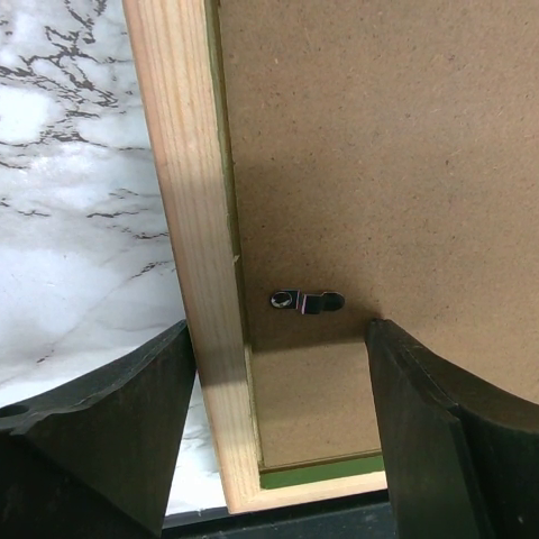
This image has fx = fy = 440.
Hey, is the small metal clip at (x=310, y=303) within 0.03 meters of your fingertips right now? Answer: Yep
